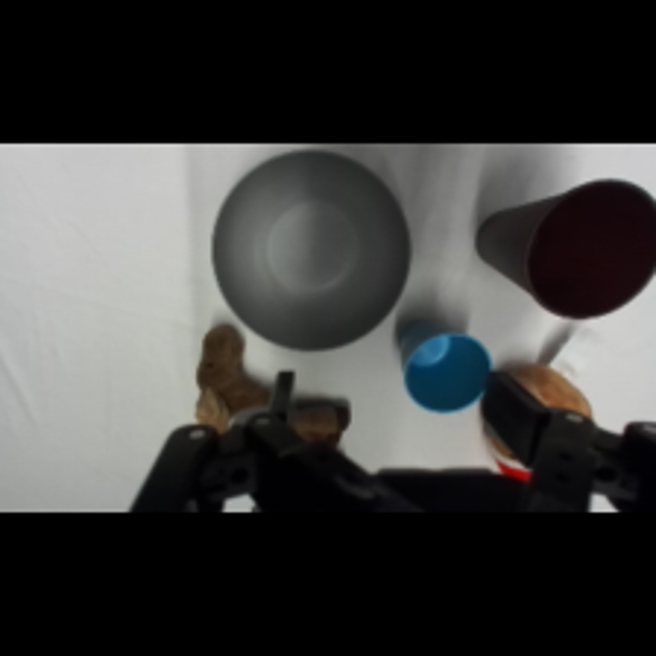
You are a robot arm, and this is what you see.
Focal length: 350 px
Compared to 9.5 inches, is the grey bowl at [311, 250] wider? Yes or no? no
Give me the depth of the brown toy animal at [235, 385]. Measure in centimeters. 37.6 centimeters
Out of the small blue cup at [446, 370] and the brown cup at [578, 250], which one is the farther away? the small blue cup
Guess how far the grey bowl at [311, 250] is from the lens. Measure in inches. 14.3 inches
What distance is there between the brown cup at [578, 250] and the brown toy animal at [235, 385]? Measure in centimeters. 34.4 centimeters
